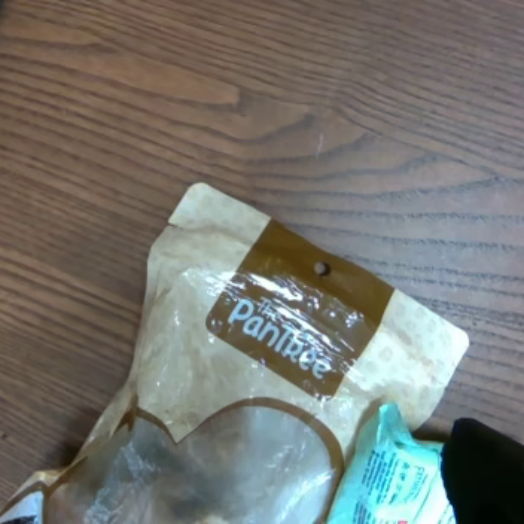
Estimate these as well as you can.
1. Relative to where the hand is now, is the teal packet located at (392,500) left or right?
Horizontally, the teal packet located at (392,500) is offset from the gripper to the right.
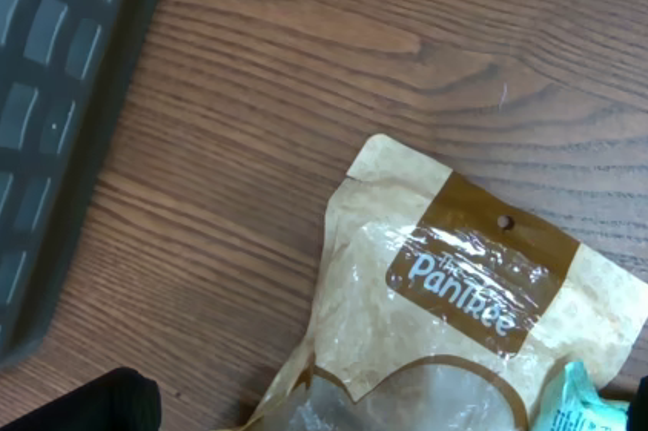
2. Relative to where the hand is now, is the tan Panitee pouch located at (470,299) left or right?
Horizontally, the tan Panitee pouch located at (470,299) is offset from the gripper to the right.
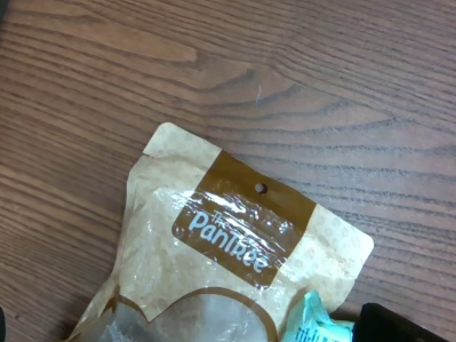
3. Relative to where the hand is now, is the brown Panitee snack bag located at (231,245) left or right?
Horizontally, the brown Panitee snack bag located at (231,245) is offset from the gripper to the right.
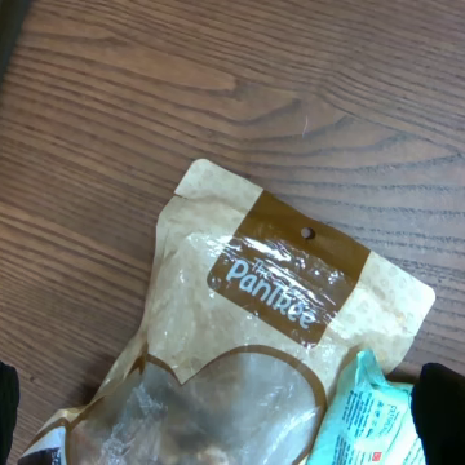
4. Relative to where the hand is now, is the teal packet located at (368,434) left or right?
Horizontally, the teal packet located at (368,434) is offset from the gripper to the right.
